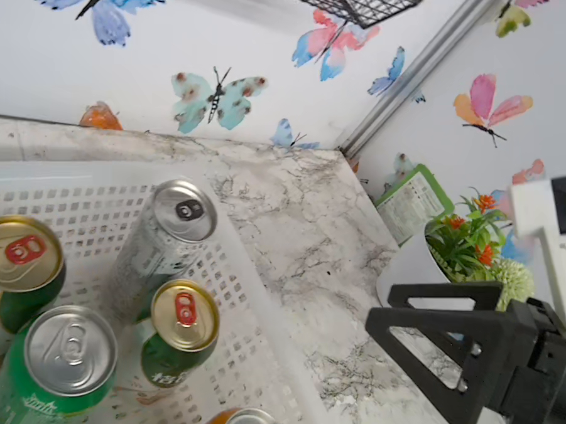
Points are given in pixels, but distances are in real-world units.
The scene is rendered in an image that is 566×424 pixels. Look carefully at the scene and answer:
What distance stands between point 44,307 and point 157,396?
0.121m

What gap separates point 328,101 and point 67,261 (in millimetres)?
512

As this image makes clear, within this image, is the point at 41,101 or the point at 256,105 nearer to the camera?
the point at 41,101

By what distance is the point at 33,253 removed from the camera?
258 millimetres

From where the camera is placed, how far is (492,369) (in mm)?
219

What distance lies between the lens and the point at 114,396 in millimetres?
347

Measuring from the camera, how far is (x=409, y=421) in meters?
0.543

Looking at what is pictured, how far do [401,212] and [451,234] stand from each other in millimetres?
263

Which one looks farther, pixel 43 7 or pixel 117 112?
pixel 117 112

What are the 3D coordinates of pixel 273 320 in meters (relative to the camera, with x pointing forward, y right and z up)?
(0.371, -0.010, -0.090)

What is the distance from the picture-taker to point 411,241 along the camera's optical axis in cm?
60.2

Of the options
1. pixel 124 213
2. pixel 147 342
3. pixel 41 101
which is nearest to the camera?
pixel 147 342

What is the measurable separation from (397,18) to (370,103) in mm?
163

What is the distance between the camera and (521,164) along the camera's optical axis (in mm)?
692

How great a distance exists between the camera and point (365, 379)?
541mm

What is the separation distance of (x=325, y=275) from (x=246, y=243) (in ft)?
0.432

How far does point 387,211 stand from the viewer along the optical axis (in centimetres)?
84.3

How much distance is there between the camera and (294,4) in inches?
22.07

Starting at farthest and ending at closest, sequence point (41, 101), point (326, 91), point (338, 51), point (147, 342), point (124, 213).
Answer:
point (326, 91) > point (338, 51) > point (41, 101) > point (124, 213) > point (147, 342)

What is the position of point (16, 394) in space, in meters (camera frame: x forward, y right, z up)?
(0.225, -0.154, -0.099)

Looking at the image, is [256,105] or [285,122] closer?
[256,105]

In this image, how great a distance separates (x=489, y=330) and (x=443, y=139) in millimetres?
592

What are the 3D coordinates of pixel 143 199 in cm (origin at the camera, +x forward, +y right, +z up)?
(39.2, -13.4, 1.0)
